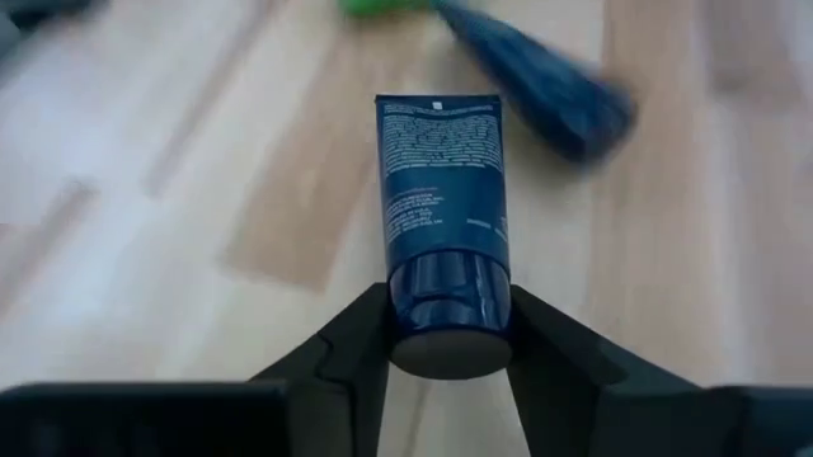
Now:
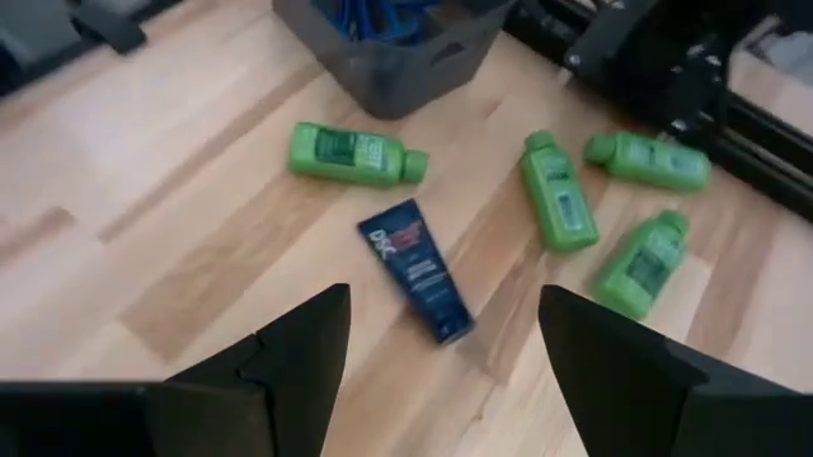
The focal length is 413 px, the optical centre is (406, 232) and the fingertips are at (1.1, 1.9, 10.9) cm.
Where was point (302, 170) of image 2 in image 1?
[362, 9]
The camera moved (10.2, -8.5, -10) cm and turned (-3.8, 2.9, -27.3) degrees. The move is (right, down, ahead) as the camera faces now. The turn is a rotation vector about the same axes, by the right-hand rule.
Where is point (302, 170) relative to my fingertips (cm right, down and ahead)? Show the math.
Same point in image 1: (362, 9)
Lens distortion: small
Corrected for the turn = (362, 9) rotated by (3.8, -2.9, 27.3) degrees = (458, -27)
Disparity in y = -27 - 170 = -197 px
Pixels from centre = -27 - 232 = -259 px
Depth = (focal length * move down - pixels from centre * move ahead) / disparity = (413 * (-8.5) - (-259) * (-10)) / (-197) = (-3510.5 - 2590) / (-197) = -6100.5 / (-197) = 31.0 cm
Right of the camera = (x - centre x) * depth / focal length = (302 - 406) * 31.0 / 413 = -7.8 cm
Down from the camera = (y - centre y) * depth / focal length = (170 - 232) * 31.0 / 413 = -4.7 cm
From the fingertips = (right, down, depth) - fingertips = (-7.8, -4.7, 31.0) - (1.1, 1.9, 10.9) = (-8.9, -6.6, 20.1) cm
Between the fingers? no
